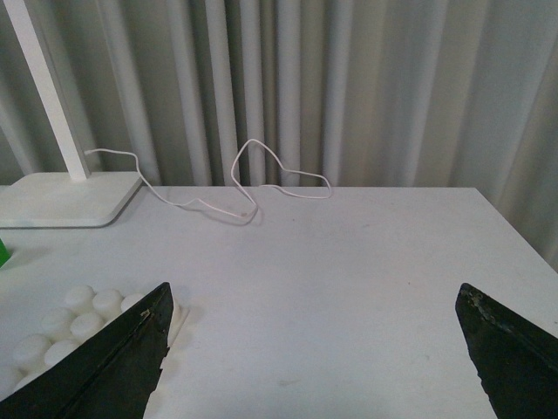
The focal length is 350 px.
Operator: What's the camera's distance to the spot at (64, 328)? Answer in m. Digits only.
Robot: 0.317
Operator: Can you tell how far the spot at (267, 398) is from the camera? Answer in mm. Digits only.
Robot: 280
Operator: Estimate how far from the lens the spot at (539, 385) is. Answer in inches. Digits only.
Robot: 2.8
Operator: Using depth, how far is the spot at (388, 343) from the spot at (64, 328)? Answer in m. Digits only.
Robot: 0.300
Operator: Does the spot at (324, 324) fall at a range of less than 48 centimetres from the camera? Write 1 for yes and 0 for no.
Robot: 1
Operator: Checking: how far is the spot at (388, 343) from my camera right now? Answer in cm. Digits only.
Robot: 32.3
